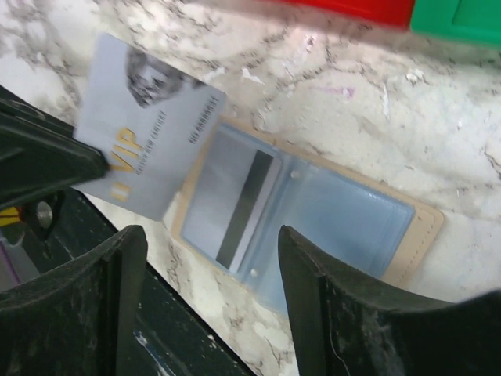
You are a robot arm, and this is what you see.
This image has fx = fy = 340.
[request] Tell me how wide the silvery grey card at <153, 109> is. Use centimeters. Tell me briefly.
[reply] Somewhere near 5.2 cm.
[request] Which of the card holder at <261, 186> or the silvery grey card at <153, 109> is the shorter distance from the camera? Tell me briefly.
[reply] The silvery grey card, I think.
